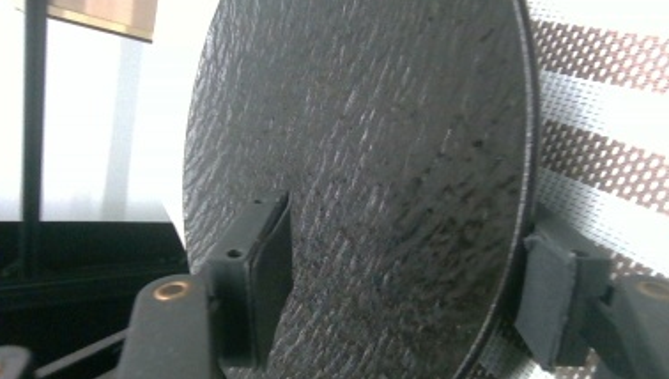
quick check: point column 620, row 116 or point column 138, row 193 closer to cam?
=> point column 620, row 116
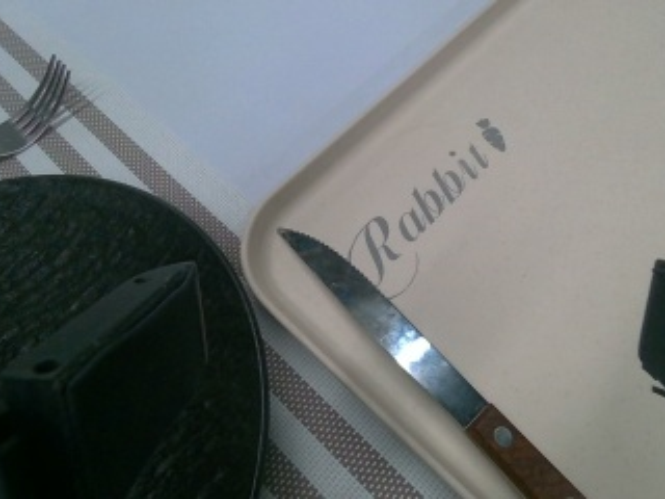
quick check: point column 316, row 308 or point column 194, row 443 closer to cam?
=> point column 194, row 443
